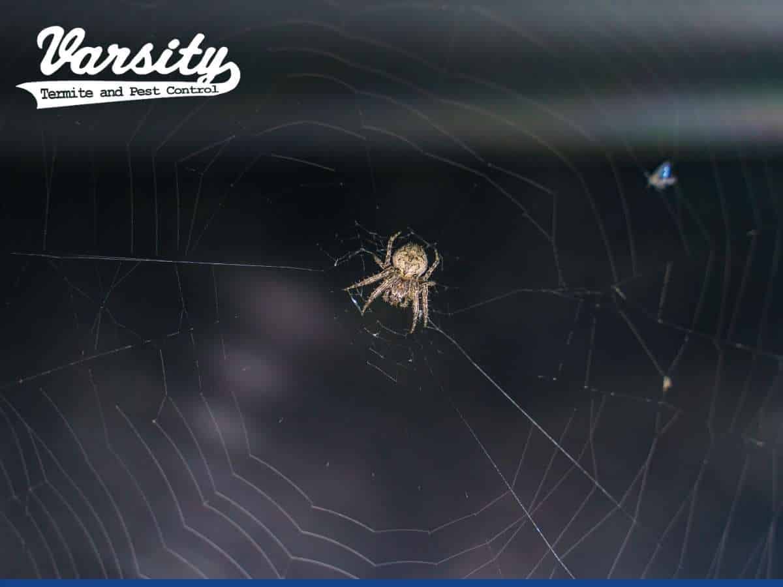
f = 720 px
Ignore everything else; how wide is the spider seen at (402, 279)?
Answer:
1.8 centimetres
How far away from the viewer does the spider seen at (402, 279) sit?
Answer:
15.1 centimetres
